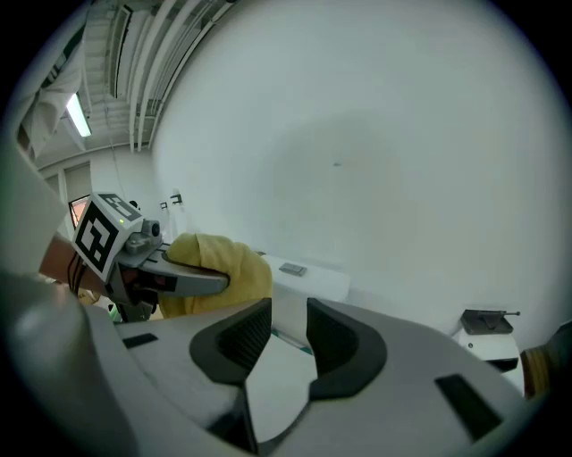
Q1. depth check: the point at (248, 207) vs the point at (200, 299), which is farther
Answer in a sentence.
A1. Of the point at (248, 207) and the point at (200, 299), the one with the larger depth is the point at (248, 207).

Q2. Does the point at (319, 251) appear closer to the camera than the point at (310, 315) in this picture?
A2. No.

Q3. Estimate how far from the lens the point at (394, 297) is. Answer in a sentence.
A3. The distance between the lens and the point at (394, 297) is 404 mm.

